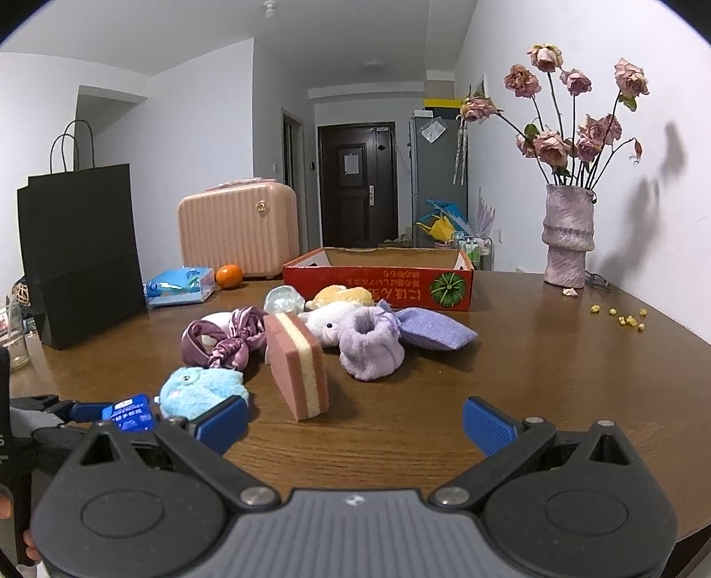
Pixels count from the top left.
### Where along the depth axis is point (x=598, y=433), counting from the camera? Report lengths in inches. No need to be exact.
3 inches.

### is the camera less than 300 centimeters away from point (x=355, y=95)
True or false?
False.

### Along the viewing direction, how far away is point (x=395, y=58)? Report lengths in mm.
2996 millimeters.

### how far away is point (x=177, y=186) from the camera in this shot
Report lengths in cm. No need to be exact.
287 centimeters.

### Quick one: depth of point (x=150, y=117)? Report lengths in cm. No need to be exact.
261 centimeters.

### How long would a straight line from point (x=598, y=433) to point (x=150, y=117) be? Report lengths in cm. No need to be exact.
415 centimeters.

